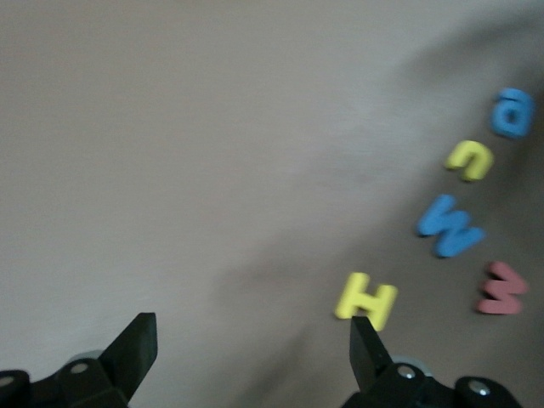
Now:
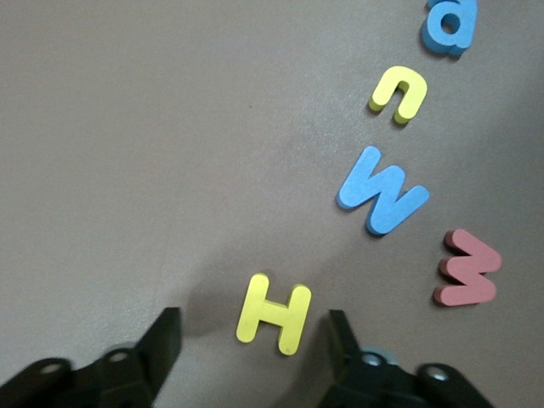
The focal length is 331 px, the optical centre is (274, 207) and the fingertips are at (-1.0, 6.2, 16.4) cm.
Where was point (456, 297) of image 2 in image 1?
[491, 308]
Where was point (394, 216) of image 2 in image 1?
[457, 245]
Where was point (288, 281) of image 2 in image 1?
[377, 281]
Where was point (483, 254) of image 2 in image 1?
[514, 281]
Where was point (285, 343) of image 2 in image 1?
[373, 323]
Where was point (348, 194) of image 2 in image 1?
[425, 226]
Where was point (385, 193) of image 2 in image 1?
[453, 229]
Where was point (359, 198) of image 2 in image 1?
[433, 230]
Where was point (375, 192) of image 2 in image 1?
[446, 227]
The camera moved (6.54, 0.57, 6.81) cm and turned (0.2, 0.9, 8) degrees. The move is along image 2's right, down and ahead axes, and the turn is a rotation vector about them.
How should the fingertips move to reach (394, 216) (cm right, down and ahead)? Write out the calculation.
Same point in image 1: (457, 245)
Lens distortion: small
Corrected for the turn = (457, 245) rotated by (-0.2, -0.9, -8) degrees = (454, 221)
Disparity in x = 454 − 394 = 60 px
Pixels from centre = 454 − 274 = 180 px
Depth = (focal length × move right − pixels from centre × move ahead) / disparity = (331 × 6.54 − 180 × 6.81) / 60 = (2164.74 − 1225.8) / 60 = 938.94 / 60 = 15.6 cm
Right of the camera = (x − centre x) × depth / focal length = (394 − 274) × 15.6 / 331 = 5.7 cm
Down from the camera = (y − centre y) × depth / focal length = (216 − 207) × 15.6 / 331 = 0.4 cm
Offset = (right, down, depth) − fingertips = (5.7, 0.4, 15.6) − (-1.0, 6.2, 16.4) = (6.7, -5.8, -0.8) cm
Between the fingers? no
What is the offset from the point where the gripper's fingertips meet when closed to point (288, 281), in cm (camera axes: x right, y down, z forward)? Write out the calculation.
Same point in image 1: (377, 281)
Lens distortion: small
Corrected for the turn = (377, 281) rotated by (-0.2, -0.9, -8) degrees = (381, 267)
Disparity in x = 381 − 288 = 93 px
Pixels from centre = 381 − 274 = 107 px
Depth = (focal length × move right − pixels from centre × move ahead) / disparity = (331 × 6.54 − 107 × 6.81) / 93 = (2164.74 − 728.67) / 93 = 1436.07 / 93 = 15.4 cm
Right of the camera = (x − centre x) × depth / focal length = (288 − 274) × 15.4 / 331 = 0.7 cm
Down from the camera = (y − centre y) × depth / focal length = (281 − 207) × 15.4 / 331 = 3.4 cm
Offset = (right, down, depth) − fingertips = (0.7, 3.4, 15.4) − (-1.0, 6.2, 16.4) = (1.7, -2.8, -1.0) cm
Between the fingers? no
